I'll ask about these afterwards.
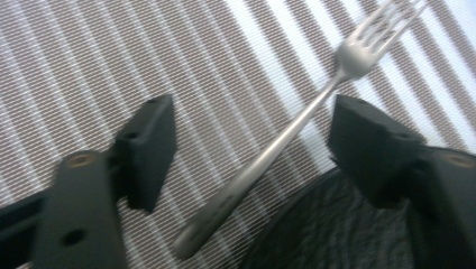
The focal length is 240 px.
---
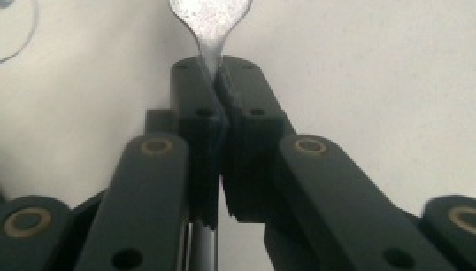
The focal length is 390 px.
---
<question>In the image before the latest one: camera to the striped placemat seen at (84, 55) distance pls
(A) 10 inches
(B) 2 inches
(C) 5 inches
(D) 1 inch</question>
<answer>(C) 5 inches</answer>
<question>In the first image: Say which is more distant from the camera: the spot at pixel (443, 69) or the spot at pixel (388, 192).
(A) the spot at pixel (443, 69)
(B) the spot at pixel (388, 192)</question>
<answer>(A) the spot at pixel (443, 69)</answer>
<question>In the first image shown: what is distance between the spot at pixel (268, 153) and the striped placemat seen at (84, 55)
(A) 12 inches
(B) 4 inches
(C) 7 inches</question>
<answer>(B) 4 inches</answer>
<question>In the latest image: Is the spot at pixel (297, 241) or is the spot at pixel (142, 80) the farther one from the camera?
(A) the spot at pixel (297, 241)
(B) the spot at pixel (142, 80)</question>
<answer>(B) the spot at pixel (142, 80)</answer>
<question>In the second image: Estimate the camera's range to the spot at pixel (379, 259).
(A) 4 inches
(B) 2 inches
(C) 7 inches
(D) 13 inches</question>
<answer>(B) 2 inches</answer>
